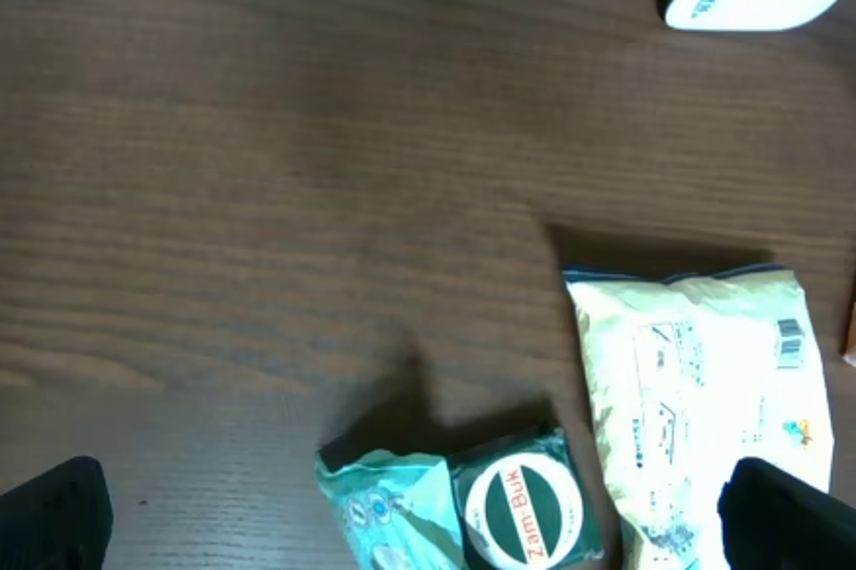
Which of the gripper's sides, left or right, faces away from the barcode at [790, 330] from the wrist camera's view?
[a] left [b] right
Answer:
[a]
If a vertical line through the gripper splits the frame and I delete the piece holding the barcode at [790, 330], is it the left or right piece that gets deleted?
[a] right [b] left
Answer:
[a]
